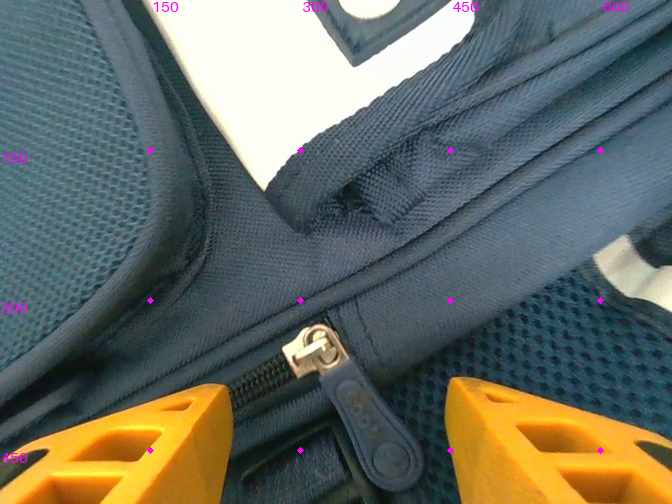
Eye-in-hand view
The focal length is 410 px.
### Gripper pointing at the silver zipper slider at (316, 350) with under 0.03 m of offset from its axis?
Yes

